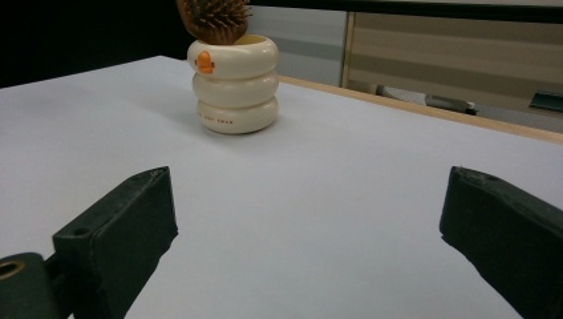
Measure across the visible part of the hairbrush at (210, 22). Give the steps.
Real span ≈ 7.2 cm
Opposite edges: (183, 22), (247, 22)
Span in pixels = 247 − 183 = 64 px
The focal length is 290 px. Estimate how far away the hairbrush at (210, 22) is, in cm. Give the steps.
Distance from the camera = focal length × real span / span in pixels = 290 × 7.2 / 64 = 32.6 cm
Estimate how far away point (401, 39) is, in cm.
130.5
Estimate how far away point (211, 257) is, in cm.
19.2
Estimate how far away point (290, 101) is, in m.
0.44
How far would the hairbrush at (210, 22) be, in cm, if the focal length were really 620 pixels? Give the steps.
Distance from the camera = focal length × real span / span in pixels = 620 × 7.2 / 64 = 69.8 cm
